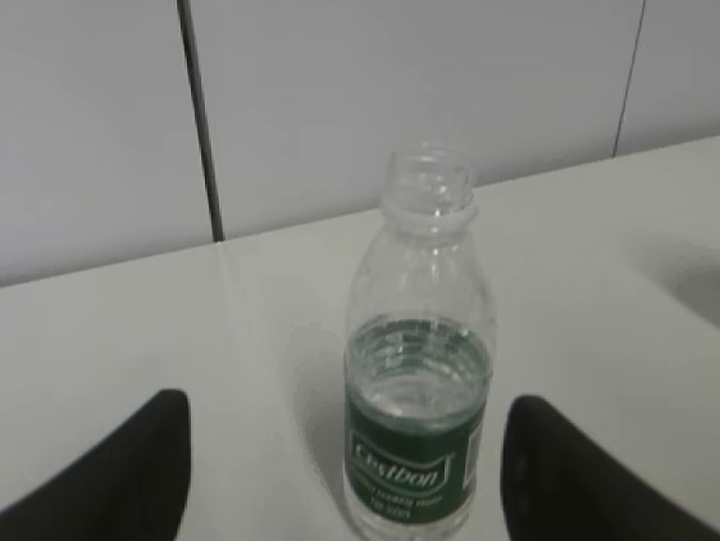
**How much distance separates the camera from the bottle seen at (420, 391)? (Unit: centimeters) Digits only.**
23

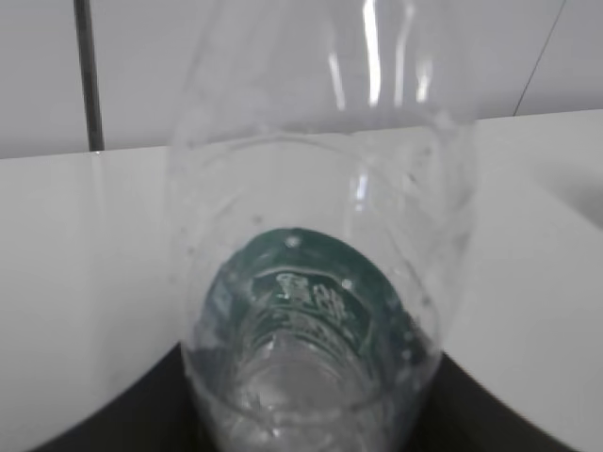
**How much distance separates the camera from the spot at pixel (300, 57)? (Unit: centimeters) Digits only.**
34

